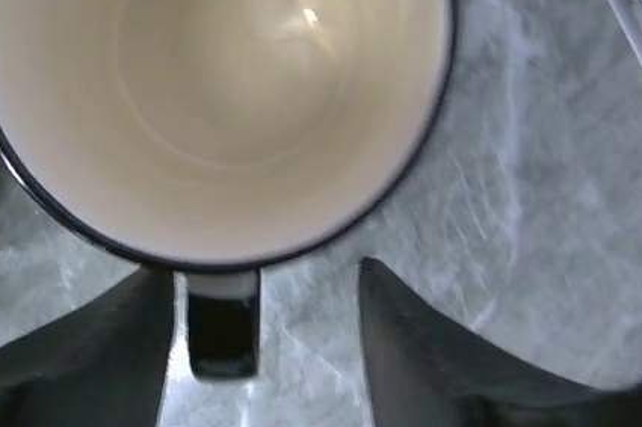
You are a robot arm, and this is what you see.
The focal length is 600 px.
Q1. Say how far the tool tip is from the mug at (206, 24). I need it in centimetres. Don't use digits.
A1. seven centimetres

